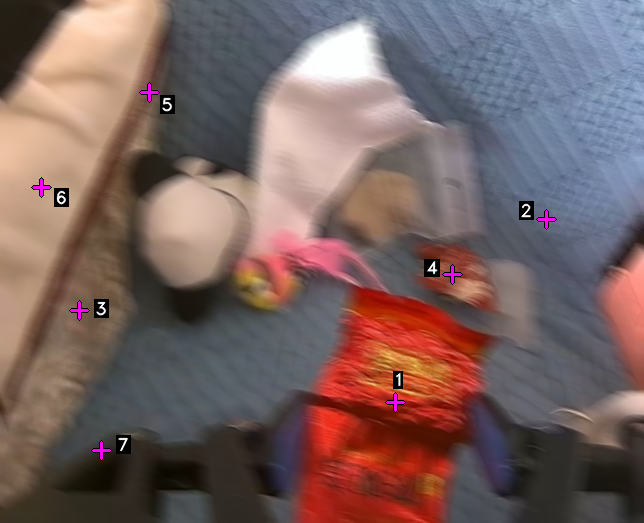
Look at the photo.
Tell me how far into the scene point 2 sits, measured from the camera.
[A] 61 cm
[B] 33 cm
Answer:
B
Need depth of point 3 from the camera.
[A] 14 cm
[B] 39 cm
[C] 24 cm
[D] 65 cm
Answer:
C
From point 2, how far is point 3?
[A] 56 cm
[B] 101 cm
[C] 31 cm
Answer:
C
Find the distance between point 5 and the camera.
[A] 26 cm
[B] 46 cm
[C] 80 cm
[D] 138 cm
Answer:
A
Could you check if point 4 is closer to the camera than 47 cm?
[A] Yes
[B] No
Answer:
A
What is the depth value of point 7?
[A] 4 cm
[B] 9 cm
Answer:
B
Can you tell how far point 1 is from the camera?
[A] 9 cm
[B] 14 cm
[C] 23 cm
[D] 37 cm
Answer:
B
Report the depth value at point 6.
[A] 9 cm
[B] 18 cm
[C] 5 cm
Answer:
B
